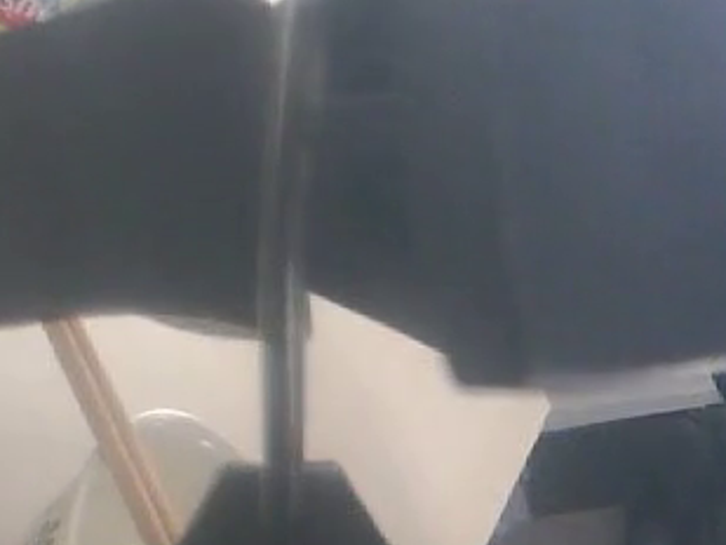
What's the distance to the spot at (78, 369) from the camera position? approximately 31.2 centimeters
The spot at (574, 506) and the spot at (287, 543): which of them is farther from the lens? the spot at (574, 506)
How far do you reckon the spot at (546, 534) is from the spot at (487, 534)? approximately 190.1 centimeters
